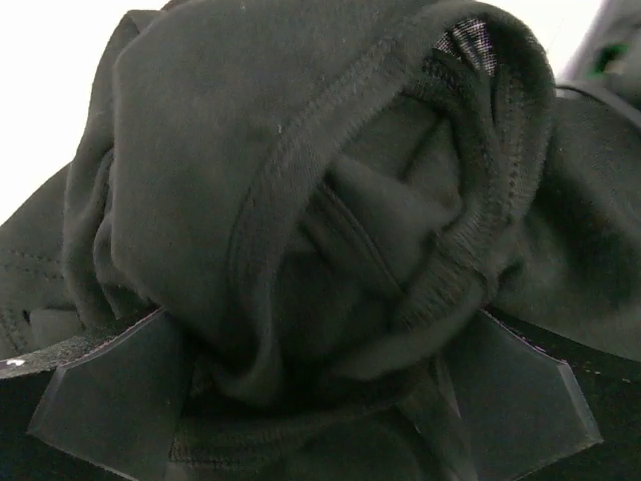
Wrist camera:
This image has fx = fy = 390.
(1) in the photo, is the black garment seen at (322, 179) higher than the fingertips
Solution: yes
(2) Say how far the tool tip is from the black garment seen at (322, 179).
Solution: 7.0cm
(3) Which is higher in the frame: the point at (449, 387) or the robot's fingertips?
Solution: the robot's fingertips
